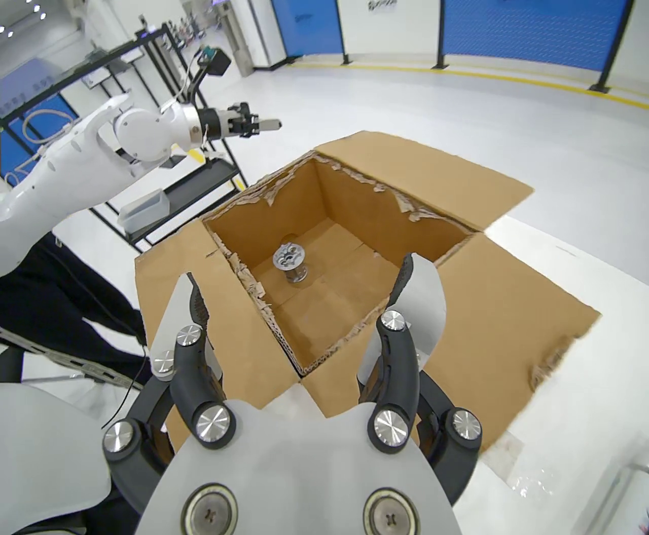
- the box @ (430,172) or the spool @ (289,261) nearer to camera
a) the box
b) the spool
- a) the box
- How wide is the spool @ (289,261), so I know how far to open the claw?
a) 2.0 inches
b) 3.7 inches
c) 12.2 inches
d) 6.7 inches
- a) 2.0 inches
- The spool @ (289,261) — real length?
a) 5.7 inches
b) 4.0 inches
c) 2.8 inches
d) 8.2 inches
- c) 2.8 inches
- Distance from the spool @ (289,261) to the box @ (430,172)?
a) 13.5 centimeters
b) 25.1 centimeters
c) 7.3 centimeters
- b) 25.1 centimeters
